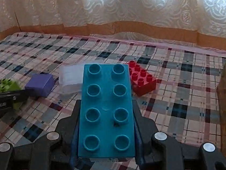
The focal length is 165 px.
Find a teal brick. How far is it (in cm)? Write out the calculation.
Position in the image: (106, 110)
Edges: (80, 110), (132, 111)
Apparent size = sqrt((132 - 80)^2 + (111 - 110)^2) = 52 px
Real size: about 3.1 cm
Depth = focal length * real size / apparent size = 165 * 3.1 / 52 = 9.8 cm
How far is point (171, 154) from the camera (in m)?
0.062
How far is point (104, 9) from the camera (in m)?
0.390
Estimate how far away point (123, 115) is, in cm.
9.1
